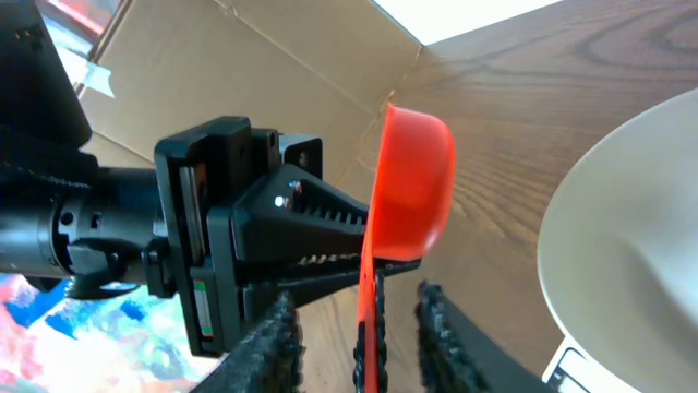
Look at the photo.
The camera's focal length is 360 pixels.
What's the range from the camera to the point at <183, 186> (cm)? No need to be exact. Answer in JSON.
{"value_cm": 13}
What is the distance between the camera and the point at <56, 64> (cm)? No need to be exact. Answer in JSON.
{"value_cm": 14}
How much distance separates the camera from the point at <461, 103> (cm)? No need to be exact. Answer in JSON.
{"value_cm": 60}
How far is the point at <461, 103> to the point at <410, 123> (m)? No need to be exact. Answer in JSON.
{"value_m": 0.52}
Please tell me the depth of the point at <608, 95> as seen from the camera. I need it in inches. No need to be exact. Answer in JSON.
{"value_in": 14}
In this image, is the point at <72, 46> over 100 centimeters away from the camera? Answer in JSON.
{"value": false}
